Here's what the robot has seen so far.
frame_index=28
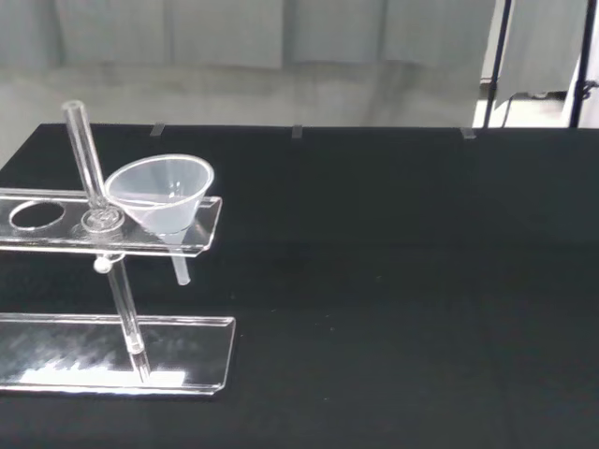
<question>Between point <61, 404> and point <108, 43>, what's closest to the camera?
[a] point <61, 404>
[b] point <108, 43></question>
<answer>a</answer>
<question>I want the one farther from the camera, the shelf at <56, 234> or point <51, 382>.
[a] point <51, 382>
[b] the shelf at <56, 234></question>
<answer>a</answer>
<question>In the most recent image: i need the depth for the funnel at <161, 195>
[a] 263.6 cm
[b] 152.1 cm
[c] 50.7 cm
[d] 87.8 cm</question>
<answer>c</answer>
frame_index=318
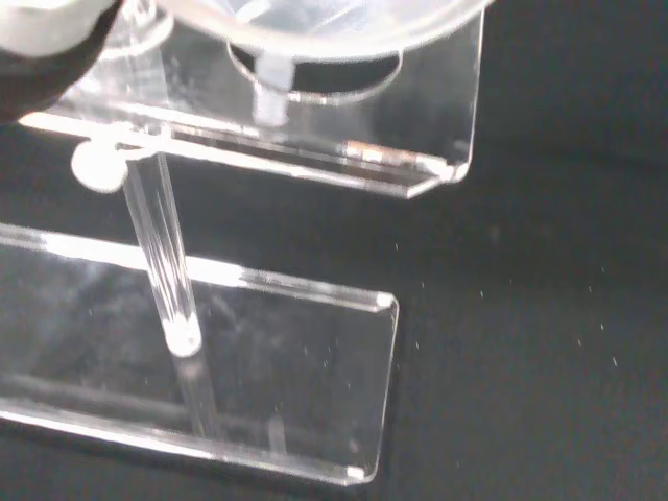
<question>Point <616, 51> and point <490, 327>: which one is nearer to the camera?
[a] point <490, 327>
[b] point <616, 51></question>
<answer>a</answer>
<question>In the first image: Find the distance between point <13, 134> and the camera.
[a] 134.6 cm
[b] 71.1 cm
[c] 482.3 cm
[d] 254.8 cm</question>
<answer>a</answer>
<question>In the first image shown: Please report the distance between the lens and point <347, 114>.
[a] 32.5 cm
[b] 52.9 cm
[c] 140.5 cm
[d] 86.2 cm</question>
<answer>c</answer>
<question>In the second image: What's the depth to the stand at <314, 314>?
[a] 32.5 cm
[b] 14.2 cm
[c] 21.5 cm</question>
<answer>a</answer>
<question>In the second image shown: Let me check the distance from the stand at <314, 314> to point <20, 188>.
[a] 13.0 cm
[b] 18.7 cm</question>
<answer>b</answer>
